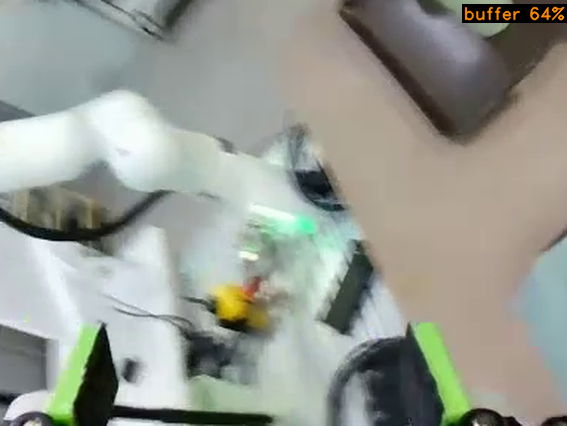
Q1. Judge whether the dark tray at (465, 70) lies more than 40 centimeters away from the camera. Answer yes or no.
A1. Yes.

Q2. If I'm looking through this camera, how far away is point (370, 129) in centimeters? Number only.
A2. 74.5

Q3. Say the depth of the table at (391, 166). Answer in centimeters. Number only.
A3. 69.6

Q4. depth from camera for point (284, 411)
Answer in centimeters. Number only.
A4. 87.5

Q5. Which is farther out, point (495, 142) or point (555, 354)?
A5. point (495, 142)

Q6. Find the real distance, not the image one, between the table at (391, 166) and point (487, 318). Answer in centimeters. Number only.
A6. 25.0

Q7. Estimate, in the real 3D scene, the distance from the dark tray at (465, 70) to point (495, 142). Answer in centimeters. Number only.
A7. 11.5

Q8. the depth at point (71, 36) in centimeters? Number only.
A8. 390.1

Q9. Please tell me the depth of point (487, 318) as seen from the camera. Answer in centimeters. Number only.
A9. 52.9

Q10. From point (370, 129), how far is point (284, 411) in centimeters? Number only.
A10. 48.9

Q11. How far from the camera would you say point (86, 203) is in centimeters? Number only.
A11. 349.6

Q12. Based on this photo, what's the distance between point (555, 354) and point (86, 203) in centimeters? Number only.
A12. 344.4

